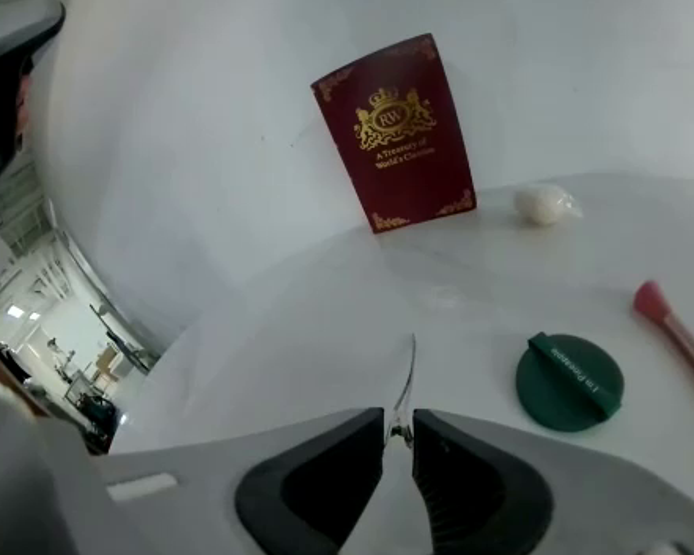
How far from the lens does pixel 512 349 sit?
0.11 meters

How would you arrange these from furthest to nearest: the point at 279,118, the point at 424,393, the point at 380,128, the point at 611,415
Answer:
the point at 279,118
the point at 380,128
the point at 424,393
the point at 611,415

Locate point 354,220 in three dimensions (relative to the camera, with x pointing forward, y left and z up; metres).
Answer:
(0.430, -0.013, 0.103)

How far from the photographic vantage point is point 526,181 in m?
0.27

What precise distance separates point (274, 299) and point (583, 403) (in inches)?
13.09

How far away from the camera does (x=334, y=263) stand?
329 millimetres

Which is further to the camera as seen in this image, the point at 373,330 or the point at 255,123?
the point at 255,123

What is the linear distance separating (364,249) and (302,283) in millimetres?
94

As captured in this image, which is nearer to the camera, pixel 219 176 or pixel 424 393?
pixel 424 393

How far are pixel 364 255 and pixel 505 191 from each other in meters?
0.22

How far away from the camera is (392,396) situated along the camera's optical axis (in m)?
0.13

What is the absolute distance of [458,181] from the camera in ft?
0.85

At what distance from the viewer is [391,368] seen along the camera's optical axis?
0.490ft

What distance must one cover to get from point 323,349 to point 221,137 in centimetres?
47.8

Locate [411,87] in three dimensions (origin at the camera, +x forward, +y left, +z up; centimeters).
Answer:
(21.9, -6.0, 21.1)

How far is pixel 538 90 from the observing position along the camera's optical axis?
0.20m

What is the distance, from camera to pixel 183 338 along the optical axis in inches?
15.44

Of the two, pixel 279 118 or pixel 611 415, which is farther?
pixel 279 118

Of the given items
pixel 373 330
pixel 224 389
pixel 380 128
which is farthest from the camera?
pixel 380 128

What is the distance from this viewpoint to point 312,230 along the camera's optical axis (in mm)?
483

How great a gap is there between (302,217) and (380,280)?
28.9 centimetres

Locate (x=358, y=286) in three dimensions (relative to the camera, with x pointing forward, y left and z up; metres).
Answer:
(0.252, -0.011, -0.010)

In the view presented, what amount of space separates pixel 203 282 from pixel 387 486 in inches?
34.57
